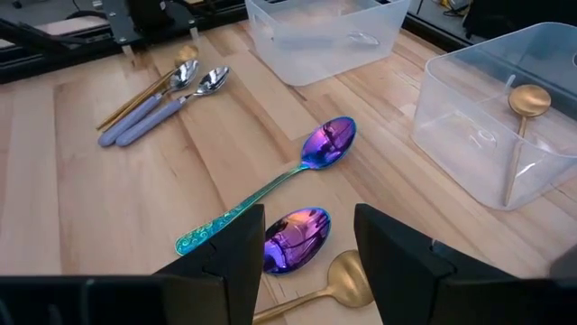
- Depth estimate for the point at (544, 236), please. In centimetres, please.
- The depth is 24.0 centimetres.
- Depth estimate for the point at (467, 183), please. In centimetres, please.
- The depth is 26.5 centimetres.
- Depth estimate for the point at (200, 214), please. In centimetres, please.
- The depth is 26.3 centimetres.
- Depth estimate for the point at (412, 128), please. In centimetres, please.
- The depth is 33.1 centimetres.
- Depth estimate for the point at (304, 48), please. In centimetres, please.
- The depth is 35.2 centimetres.
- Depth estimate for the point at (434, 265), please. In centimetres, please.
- The depth is 6.3 centimetres.
